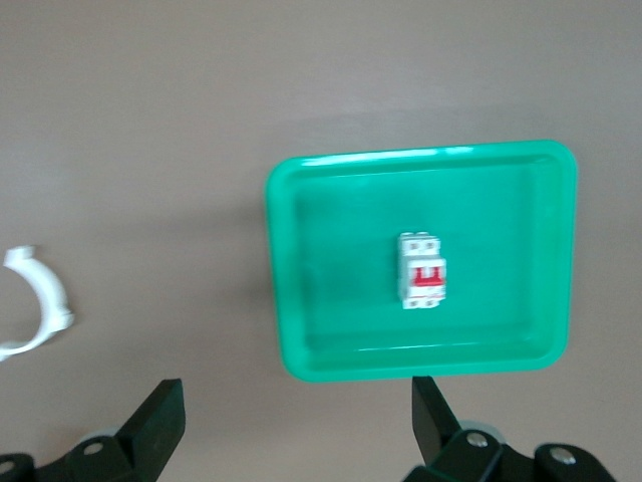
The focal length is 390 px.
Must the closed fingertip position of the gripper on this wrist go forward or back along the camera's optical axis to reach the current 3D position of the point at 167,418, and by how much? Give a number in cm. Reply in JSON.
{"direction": "back", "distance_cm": 3.1}

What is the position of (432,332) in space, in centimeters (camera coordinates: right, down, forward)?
(13.4, 11.0, 47.5)

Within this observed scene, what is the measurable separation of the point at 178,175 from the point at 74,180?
0.403 ft

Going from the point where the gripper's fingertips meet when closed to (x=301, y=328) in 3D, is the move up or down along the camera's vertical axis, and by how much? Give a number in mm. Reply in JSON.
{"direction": "down", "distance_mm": 45}

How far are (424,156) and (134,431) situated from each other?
371 mm

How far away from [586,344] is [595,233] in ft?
0.458

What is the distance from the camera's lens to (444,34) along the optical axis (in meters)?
0.409

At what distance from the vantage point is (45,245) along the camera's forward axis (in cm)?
46.4

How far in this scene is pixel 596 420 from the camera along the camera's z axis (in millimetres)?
493

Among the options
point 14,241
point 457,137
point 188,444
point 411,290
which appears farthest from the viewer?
point 188,444

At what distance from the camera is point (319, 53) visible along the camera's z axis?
1.362 feet

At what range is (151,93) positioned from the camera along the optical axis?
1.401 feet

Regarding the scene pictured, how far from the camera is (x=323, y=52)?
0.415 m

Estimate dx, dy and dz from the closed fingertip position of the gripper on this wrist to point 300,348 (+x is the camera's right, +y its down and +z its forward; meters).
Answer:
(-0.017, 0.069, 0.305)

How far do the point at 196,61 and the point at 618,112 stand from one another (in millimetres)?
464

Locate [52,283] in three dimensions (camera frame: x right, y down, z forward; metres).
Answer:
(-0.329, 0.050, 0.467)

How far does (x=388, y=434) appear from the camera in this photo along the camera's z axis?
19.85 inches

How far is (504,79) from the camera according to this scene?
0.416 m

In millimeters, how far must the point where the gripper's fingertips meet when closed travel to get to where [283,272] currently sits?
291

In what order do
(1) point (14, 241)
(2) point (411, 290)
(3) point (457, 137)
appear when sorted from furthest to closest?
(1) point (14, 241), (3) point (457, 137), (2) point (411, 290)

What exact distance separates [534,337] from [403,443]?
21.4 cm

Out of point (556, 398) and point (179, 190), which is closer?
point (179, 190)

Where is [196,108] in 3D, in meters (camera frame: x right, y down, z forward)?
(-0.141, -0.148, 0.429)

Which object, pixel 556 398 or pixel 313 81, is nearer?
pixel 313 81

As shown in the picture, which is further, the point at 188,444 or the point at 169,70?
the point at 188,444

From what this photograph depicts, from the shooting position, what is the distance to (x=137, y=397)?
1.647 ft

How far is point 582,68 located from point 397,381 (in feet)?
1.353
